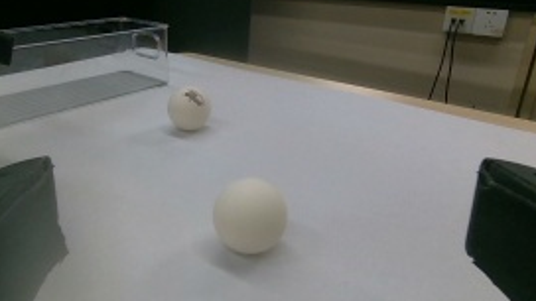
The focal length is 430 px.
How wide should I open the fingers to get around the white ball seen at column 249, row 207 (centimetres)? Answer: 4
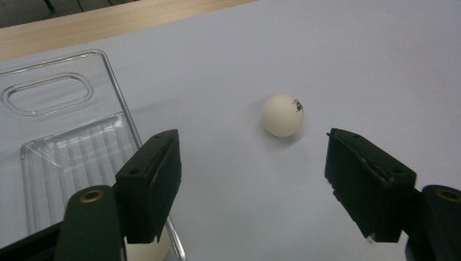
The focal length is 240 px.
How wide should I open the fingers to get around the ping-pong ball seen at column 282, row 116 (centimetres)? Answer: 4
